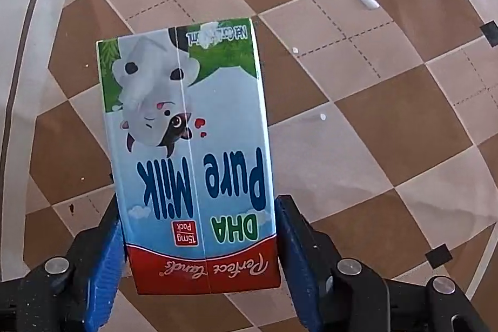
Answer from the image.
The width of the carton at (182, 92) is 5 cm.
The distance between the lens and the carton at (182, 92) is 9 cm.
